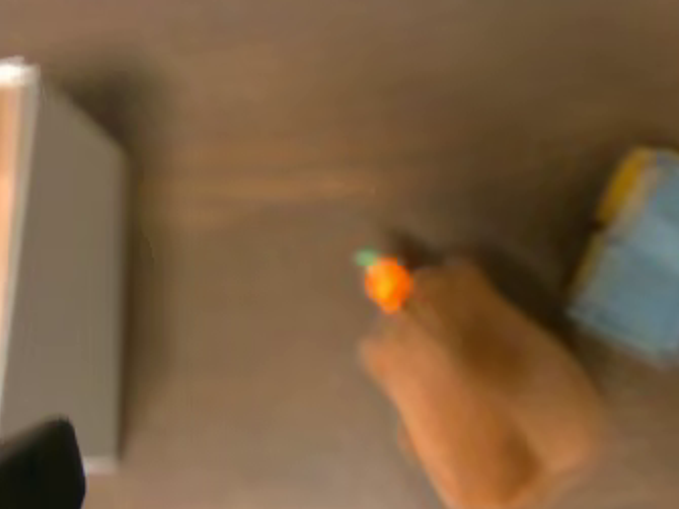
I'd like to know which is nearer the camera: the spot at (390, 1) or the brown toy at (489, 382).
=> brown toy at (489, 382)
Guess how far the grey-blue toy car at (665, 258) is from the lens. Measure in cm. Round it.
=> 27
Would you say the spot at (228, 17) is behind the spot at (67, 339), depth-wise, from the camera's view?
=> Yes
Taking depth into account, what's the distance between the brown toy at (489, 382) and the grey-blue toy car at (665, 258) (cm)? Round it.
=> 9
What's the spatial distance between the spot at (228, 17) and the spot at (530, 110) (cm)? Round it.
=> 21
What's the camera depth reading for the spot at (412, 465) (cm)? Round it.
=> 33
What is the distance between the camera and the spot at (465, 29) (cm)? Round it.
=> 40
